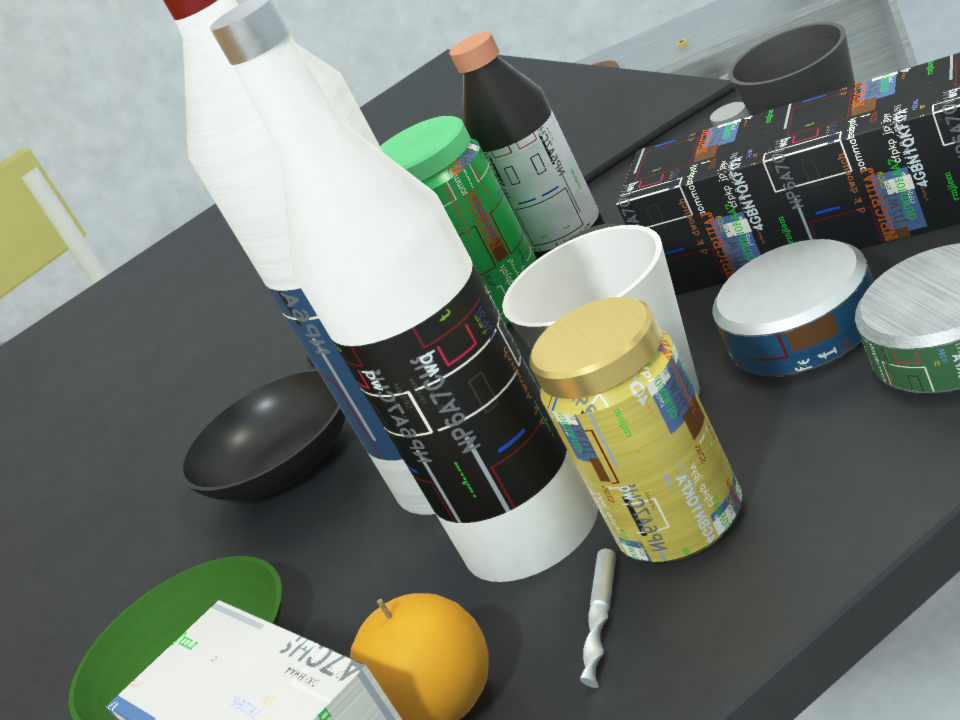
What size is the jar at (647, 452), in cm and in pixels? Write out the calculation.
Real span ≈ 12.5 cm
Edge pixels: (576, 309), (697, 552)
Span in the image = √((697 - 576)² + (552 - 309)²) = 271 px
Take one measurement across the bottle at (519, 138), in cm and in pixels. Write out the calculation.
Real span ≈ 5.1 cm
Edge pixels: (486, 157), (555, 120)
Span in the image = √((555 - 486)² + (157 - 120)²) = 78 px
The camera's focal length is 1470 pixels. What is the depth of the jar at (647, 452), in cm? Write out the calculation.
Depth = focal length · real span / span in the image = 1470 · 12.5 / 271 = 67.8 cm
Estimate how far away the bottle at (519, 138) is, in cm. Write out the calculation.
Depth = focal length · real span / span in the image = 1470 · 5.1 / 78 = 96.1 cm
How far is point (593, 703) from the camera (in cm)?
63.4
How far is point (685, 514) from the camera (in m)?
0.668
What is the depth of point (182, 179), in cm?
395.8
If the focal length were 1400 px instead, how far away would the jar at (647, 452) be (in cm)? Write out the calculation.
Depth = focal length · real span / span in the image = 1400 · 12.5 / 271 = 64.6 cm
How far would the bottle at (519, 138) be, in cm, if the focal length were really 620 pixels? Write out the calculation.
Depth = focal length · real span / span in the image = 620 · 5.1 / 78 = 40.5 cm
